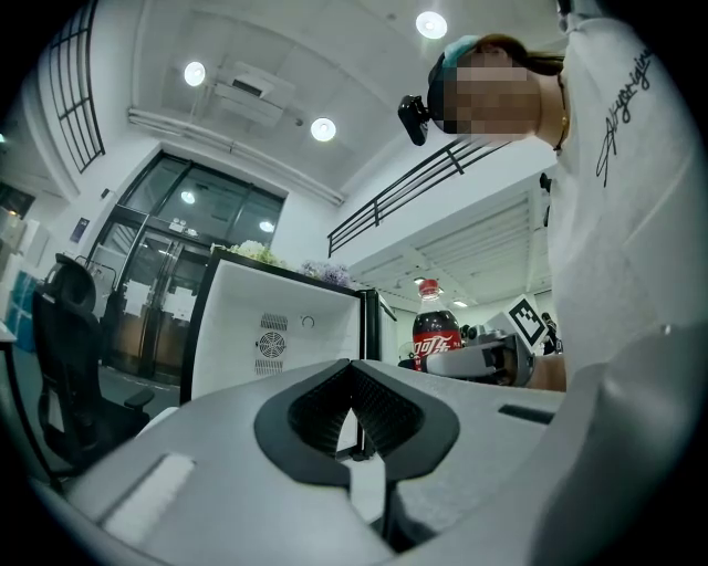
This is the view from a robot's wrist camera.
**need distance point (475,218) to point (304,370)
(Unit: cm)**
Around 234 cm, point to point.

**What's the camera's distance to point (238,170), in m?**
Its depth is about 2.91 m.

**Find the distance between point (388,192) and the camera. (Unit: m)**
Approximately 2.84 m.

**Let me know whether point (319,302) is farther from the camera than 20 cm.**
Yes

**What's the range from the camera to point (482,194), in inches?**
I'd estimate 56 in.

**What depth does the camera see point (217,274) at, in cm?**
It's roughly 28 cm from the lens.

